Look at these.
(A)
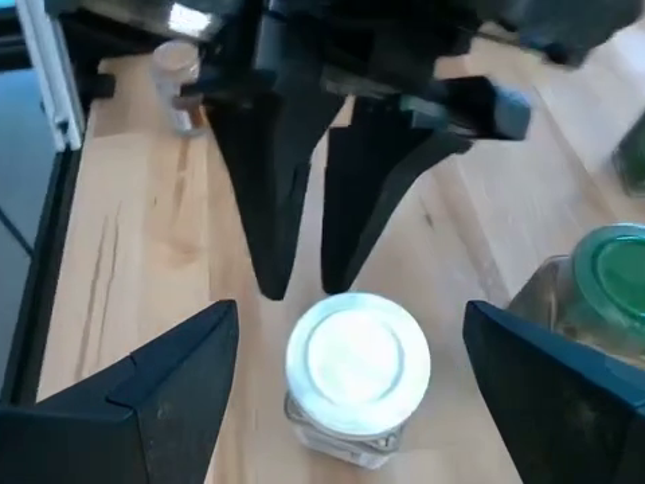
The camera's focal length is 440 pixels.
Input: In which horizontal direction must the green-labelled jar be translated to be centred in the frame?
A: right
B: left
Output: B
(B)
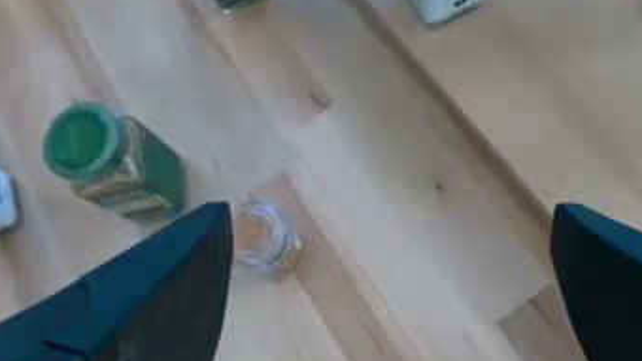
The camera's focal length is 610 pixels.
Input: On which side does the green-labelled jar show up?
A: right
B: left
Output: B
